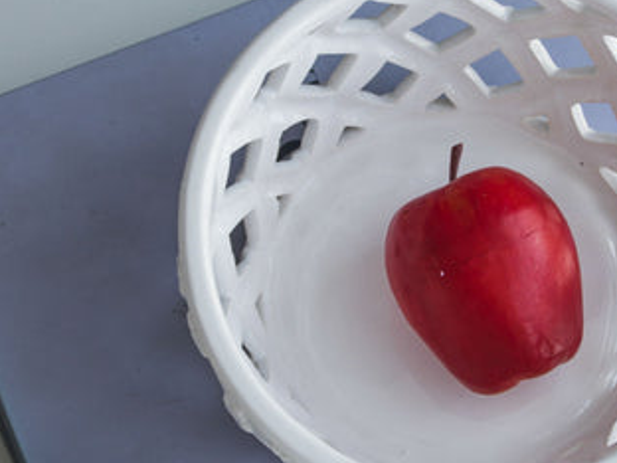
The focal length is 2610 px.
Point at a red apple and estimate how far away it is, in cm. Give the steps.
Pixel: (489, 277)
Opposite edges: (453, 149), (530, 376)
Size in the image = √((530 - 453)² + (376 - 149)²) = 240 px
True size ≈ 7.8 cm
Depth = focal length · true size / size in the image = 2610 · 7.8 / 240 = 84.8 cm
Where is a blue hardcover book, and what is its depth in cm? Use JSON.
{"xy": [159, 410], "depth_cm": 92.2}
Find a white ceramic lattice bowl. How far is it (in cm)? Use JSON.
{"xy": [388, 147], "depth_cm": 92.3}
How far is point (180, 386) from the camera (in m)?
0.925
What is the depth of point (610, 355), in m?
0.894
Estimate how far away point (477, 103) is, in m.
0.923
